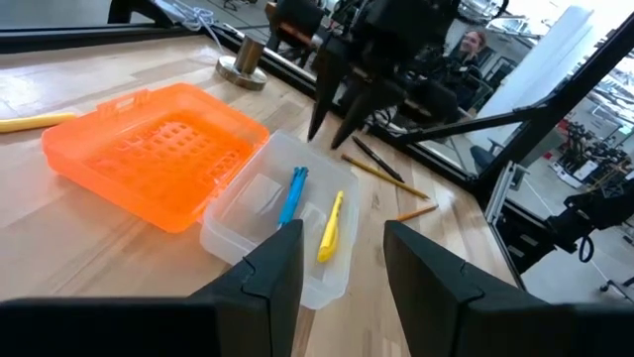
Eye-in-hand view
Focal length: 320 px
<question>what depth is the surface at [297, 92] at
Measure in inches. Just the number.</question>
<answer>29</answer>
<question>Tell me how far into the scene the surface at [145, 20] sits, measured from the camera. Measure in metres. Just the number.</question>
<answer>0.58</answer>
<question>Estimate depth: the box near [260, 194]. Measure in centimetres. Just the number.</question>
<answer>37</answer>
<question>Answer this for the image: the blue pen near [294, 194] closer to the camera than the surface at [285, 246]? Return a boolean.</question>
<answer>False</answer>
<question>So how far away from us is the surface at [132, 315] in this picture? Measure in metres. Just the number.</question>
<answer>0.03</answer>
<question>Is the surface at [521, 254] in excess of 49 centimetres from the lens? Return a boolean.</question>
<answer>True</answer>
